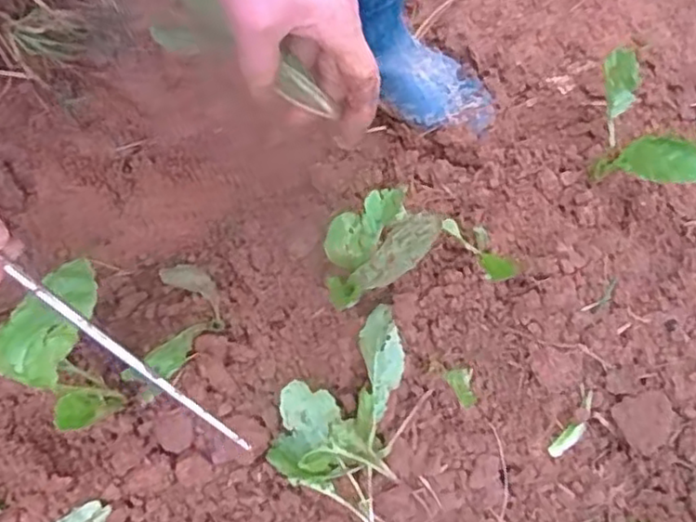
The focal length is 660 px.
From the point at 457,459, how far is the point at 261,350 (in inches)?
7.66

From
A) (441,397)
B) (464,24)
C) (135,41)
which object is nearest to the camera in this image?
(441,397)

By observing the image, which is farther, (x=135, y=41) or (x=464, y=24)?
(x=464, y=24)

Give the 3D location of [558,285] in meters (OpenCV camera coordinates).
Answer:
(0.190, 0.022, 0.574)

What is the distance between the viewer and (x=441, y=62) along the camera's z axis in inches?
27.64

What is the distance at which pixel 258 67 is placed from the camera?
1.195 ft

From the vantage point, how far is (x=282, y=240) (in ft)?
2.084

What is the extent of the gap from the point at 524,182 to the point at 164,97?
0.387 m

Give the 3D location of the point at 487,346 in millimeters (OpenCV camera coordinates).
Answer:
(128, 77, 587)

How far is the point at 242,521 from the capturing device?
0.555 meters

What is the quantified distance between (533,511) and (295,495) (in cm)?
19.9

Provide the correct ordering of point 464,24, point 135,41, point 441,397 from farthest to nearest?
point 464,24
point 135,41
point 441,397

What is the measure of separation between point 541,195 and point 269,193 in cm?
27.6

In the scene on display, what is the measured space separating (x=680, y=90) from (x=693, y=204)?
17.1cm

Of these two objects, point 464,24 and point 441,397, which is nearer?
point 441,397

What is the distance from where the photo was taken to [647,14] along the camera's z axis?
825 mm

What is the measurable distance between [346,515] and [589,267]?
310 mm

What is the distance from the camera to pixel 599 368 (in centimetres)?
58.4

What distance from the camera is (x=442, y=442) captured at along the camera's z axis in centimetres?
55.7

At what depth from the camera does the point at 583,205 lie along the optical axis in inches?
25.10

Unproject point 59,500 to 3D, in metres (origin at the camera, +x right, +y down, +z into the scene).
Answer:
(-0.233, 0.197, 0.576)

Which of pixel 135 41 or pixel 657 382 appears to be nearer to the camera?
pixel 657 382

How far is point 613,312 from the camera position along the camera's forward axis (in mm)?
600
